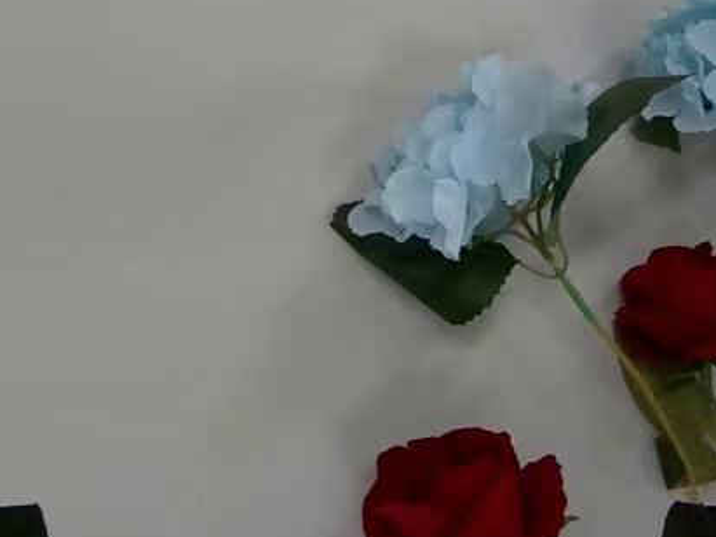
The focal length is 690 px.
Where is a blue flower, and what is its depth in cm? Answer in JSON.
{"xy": [474, 152], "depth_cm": 30.4}
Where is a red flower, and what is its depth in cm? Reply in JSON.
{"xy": [464, 527], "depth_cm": 27.4}
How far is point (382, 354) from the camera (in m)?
0.35
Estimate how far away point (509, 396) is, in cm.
36.5
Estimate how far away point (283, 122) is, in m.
0.37
